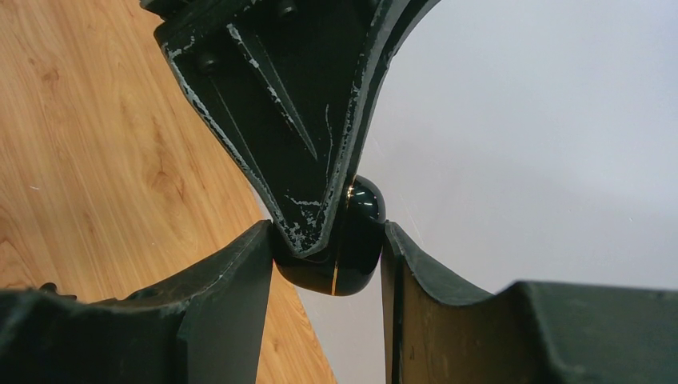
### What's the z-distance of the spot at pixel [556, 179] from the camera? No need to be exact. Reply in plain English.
The scene depth at the spot at pixel [556, 179] is 40 centimetres.

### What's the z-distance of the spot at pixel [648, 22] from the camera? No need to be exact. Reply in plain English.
The scene depth at the spot at pixel [648, 22] is 35 centimetres.

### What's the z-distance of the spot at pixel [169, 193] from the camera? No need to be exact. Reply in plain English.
The scene depth at the spot at pixel [169, 193] is 46 centimetres.

